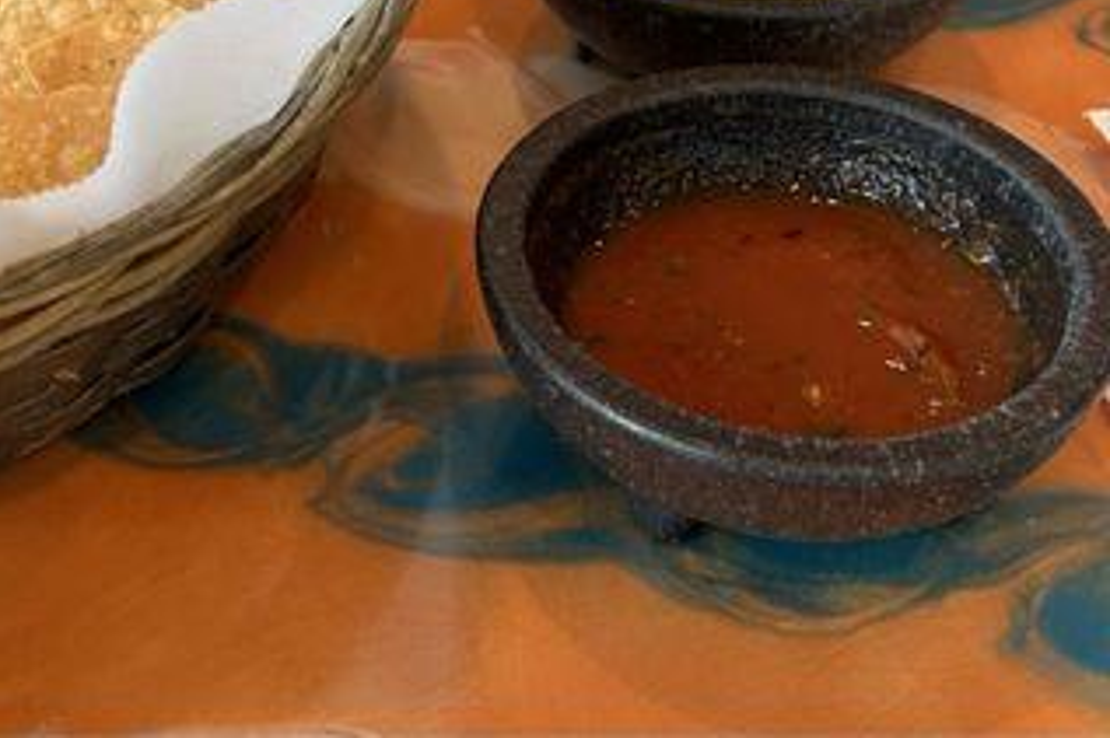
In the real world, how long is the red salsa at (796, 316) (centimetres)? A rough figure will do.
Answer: 10 centimetres
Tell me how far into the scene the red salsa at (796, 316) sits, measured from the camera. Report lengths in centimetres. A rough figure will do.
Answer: 57 centimetres
